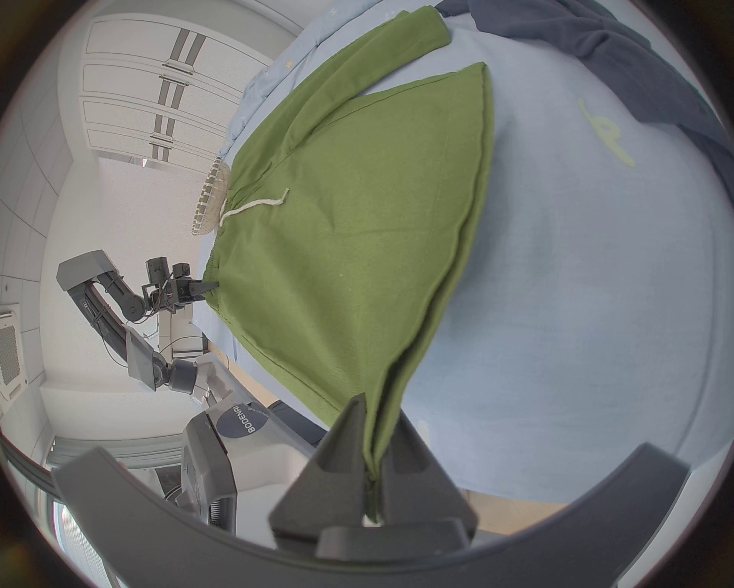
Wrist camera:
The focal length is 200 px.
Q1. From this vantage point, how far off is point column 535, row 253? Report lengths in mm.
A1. I'd say 80 mm.

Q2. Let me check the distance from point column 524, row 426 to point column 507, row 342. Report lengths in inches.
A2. They're about 1.8 in apart.

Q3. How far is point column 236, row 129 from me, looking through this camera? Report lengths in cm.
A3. Its depth is about 68.0 cm.

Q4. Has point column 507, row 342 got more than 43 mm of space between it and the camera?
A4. Yes.

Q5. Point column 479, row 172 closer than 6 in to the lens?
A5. Yes.

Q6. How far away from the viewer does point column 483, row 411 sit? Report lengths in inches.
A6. Estimated at 3.4 in.

